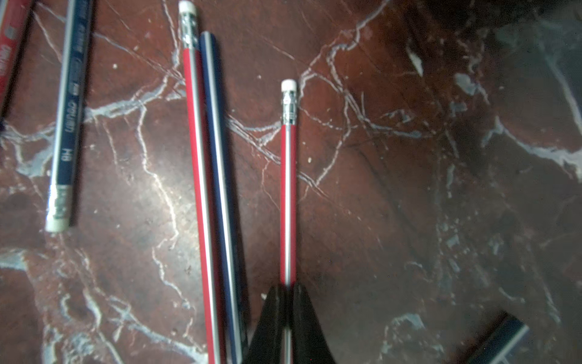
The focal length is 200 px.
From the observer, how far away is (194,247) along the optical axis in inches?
3.89

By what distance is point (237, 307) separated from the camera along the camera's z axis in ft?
0.31

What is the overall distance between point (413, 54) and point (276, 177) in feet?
0.29

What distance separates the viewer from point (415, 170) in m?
0.10

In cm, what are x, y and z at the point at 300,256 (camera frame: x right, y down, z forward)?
(0.7, 3.6, 10.1)

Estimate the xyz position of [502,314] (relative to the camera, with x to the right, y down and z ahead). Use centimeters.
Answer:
(11.4, 6.6, 10.8)

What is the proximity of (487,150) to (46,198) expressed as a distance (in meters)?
0.22

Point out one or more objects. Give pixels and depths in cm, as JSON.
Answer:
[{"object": "red-striped pencil", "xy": [289, 189], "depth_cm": 9.6}]

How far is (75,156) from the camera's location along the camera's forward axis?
0.09m

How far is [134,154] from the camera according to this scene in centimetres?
9.6

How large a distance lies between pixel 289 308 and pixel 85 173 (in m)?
0.11

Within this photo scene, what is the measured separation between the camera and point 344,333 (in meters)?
0.10

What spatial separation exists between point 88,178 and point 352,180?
126mm

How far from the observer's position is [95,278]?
97 mm

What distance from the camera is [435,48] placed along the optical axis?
102mm
